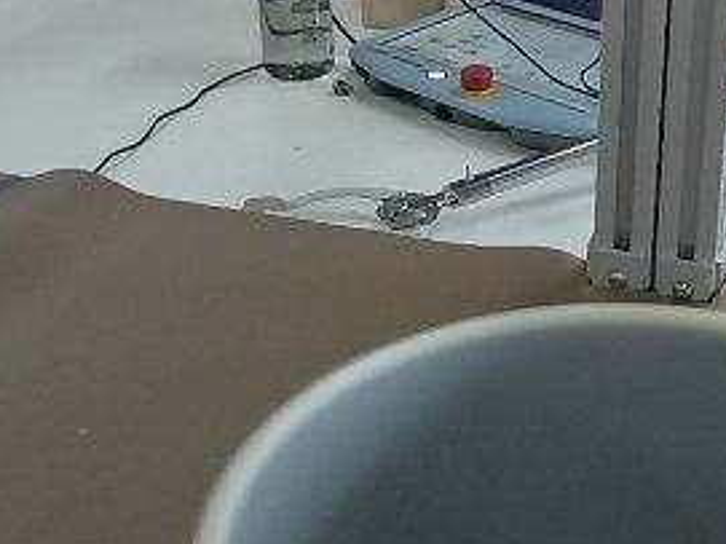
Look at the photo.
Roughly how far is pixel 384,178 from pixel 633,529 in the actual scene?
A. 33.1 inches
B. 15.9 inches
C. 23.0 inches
A
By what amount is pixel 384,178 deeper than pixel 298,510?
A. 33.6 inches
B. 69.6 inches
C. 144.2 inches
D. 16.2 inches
A
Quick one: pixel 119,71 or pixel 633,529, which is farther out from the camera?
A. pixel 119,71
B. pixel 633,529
A
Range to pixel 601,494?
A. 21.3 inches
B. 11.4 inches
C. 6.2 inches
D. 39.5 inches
C
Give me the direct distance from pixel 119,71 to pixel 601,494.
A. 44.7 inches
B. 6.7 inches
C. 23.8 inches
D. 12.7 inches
A
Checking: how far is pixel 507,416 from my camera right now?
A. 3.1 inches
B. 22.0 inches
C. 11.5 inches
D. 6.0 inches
D
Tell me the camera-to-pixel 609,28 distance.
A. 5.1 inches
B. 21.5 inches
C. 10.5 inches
B
